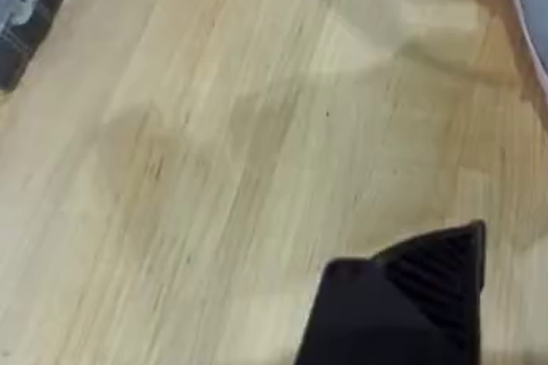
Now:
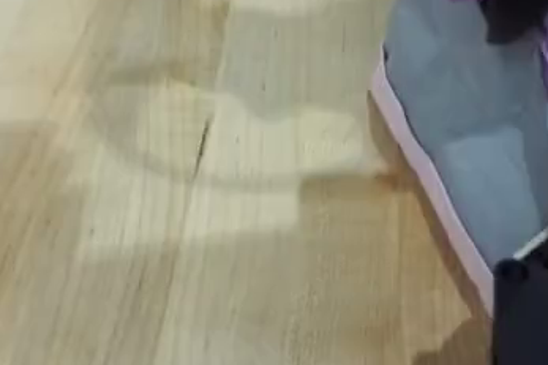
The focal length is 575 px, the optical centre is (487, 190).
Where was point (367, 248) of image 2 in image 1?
[459, 39]
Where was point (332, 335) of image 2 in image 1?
[423, 94]
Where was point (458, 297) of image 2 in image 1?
[522, 88]
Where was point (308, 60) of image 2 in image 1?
out of view
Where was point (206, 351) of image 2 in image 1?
[337, 86]
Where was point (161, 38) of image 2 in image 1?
out of view
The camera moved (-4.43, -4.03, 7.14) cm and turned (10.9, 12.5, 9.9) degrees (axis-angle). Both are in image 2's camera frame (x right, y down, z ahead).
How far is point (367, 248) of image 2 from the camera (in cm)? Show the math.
In image 1: (459, 39)
Lens distortion: small
Corrected for the turn = (459, 39) rotated by (-10.9, -12.5, -9.9) degrees = (316, 166)
Parallax in y = 166 - 248 = -82 px
Pixels from centre = 166 - 190 = -24 px
Depth = (focal length * move down - pixels from centre * move ahead) / parallax = (575 * (-4.03) - (-24) * 7.14) / (-82) = (-2317.25 - (-171.36)) / (-82) = -2145.89 / (-82) = 26.2 cm
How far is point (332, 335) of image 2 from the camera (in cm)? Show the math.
In image 1: (423, 94)
Lens distortion: small
Corrected for the turn = (423, 94) rotated by (-10.9, -12.5, -9.9) degrees = (286, 226)
Parallax in y = 226 - 335 = -109 px
Pixels from centre = 226 - 190 = 36 px
Depth = (focal length * move down - pixels from centre * move ahead) / parallax = (575 * (-4.03) - 36 * 7.14) / (-109) = (-2317.25 - 257.04) / (-109) = -2574.29 / (-109) = 23.6 cm
